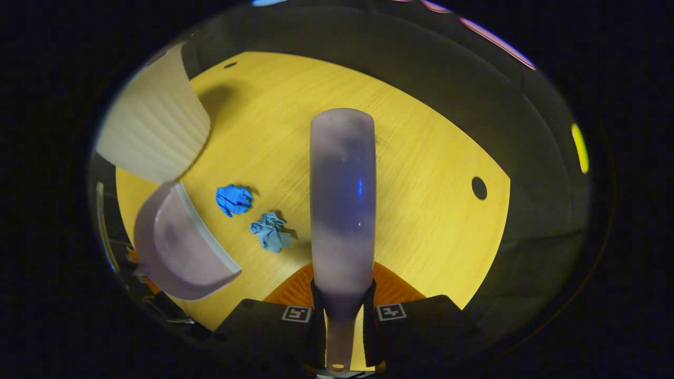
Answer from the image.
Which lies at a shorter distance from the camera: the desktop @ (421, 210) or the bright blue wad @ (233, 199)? The bright blue wad
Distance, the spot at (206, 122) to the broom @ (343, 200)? 0.288 m
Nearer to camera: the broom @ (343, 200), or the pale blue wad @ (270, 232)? The broom
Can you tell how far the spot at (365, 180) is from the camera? 0.089 m
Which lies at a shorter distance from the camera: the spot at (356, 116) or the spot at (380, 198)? The spot at (356, 116)
